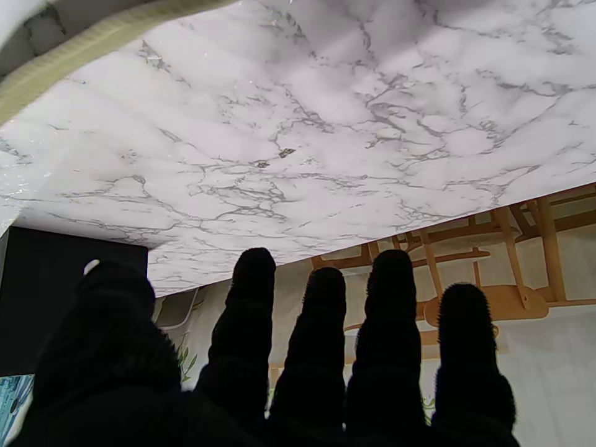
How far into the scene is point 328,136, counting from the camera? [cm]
approximately 24.0 cm

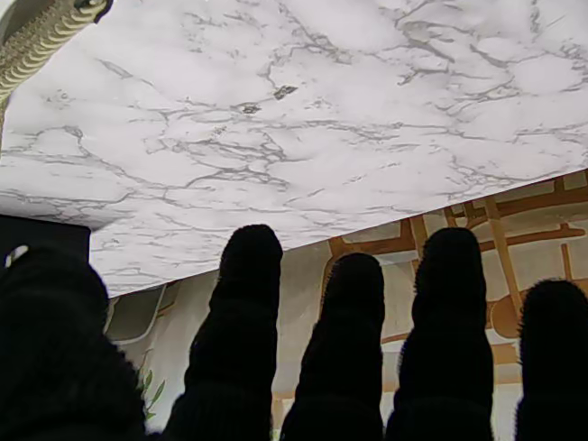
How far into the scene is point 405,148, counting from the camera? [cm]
approximately 33.7 cm

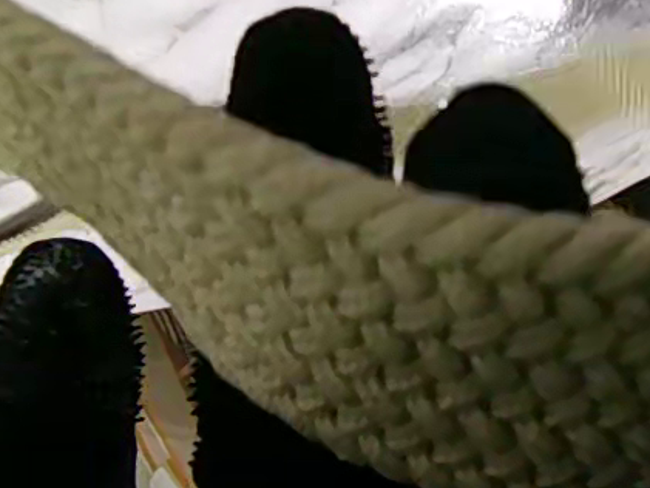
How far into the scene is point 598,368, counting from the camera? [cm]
approximately 7.0 cm

